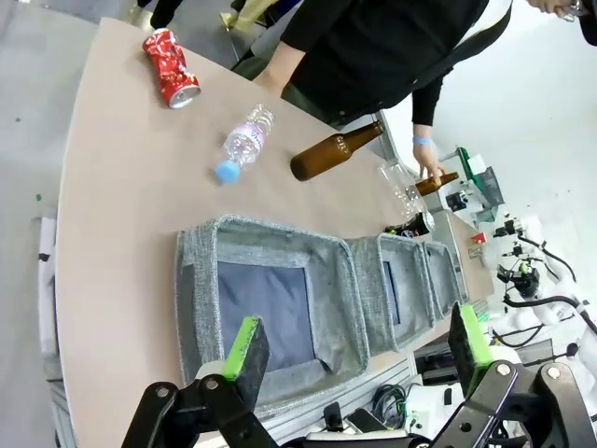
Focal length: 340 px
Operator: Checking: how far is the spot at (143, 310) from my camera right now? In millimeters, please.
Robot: 343 millimeters
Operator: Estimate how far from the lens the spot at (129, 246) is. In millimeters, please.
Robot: 355 millimeters
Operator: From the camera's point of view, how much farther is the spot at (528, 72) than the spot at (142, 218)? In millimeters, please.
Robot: 1810 millimeters
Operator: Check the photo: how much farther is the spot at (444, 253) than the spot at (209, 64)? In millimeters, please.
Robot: 513 millimeters
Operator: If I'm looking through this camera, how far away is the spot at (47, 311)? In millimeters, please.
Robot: 839 millimeters
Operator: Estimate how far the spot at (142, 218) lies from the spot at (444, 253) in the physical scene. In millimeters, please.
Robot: 979 millimeters
